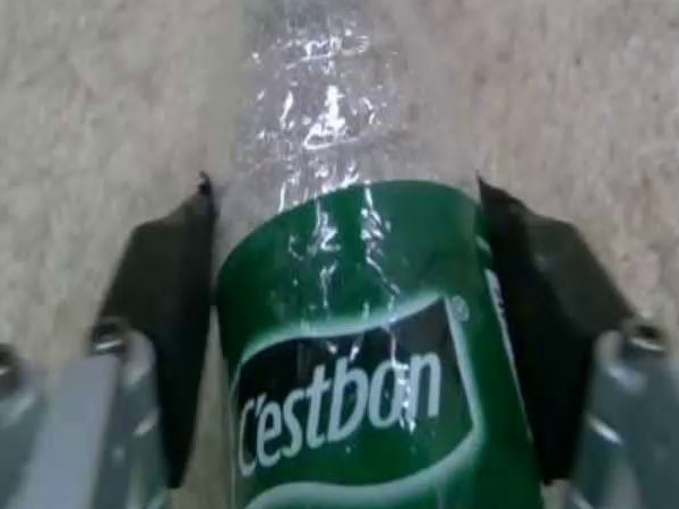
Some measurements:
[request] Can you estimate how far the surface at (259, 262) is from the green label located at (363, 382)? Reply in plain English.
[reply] It's about 0.024 metres.
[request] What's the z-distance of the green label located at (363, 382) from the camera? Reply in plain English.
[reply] 0.084 metres, roughly.
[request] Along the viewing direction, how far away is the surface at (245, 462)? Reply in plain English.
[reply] Looks like 0.091 metres.
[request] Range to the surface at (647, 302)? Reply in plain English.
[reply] The camera is 0.139 metres from the surface at (647, 302).
